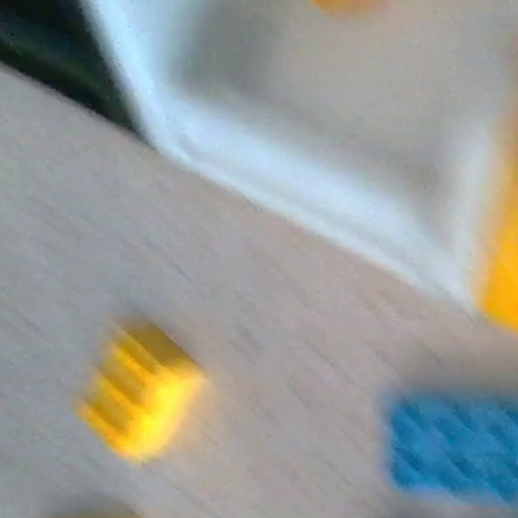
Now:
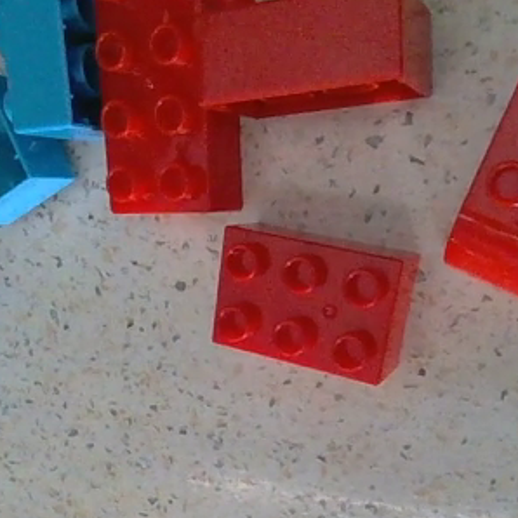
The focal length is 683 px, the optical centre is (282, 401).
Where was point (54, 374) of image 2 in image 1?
out of view
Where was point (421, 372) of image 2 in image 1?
out of view
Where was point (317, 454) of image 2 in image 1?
out of view
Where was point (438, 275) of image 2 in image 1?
out of view
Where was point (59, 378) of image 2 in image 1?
out of view
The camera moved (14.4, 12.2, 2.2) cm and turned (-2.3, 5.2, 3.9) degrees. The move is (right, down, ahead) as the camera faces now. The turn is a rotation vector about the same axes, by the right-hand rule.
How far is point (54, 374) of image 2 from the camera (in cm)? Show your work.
Match in image 1: out of view, so can't triangulate
Estimated depth ~ 23.6 cm
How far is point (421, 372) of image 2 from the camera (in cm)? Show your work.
Match in image 1: out of view, so can't triangulate
Estimated depth ~ 18.5 cm
